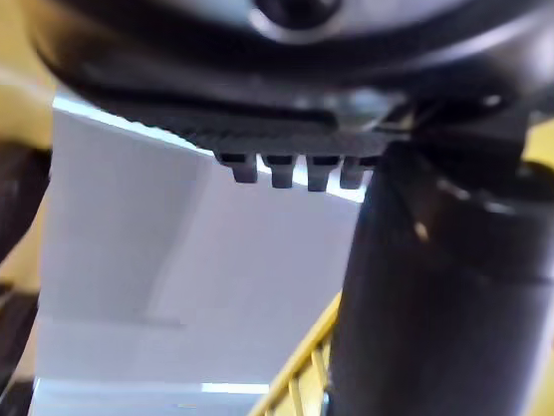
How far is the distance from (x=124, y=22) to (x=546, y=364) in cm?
25.7

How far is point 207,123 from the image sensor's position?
0.195 ft

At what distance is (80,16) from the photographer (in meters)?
0.046

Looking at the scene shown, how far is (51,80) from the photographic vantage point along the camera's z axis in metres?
0.129

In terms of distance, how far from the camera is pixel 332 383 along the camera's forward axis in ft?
0.237

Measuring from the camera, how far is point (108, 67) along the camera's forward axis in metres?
0.051

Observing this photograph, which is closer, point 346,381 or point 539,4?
point 539,4

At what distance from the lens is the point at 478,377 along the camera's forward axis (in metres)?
0.045

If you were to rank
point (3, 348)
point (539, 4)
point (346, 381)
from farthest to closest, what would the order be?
point (3, 348), point (346, 381), point (539, 4)

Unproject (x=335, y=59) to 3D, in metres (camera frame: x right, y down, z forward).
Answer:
(0.009, -0.023, 0.045)

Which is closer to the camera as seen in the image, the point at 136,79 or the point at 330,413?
the point at 136,79

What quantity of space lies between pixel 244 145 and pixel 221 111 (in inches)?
0.63

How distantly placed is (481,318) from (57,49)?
79mm

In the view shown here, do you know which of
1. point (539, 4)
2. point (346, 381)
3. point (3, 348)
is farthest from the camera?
point (3, 348)

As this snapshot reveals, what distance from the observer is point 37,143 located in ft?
0.448

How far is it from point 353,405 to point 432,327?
3.1 centimetres

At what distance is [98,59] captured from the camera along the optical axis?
51mm

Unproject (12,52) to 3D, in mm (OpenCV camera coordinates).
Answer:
(-96, -57, 116)

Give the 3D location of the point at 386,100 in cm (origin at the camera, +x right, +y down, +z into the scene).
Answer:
(1.8, -1.8, 4.8)

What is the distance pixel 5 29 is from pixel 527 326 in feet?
0.565

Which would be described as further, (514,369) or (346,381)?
(346,381)

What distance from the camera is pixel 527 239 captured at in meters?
0.040

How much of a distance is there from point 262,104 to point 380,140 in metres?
0.025
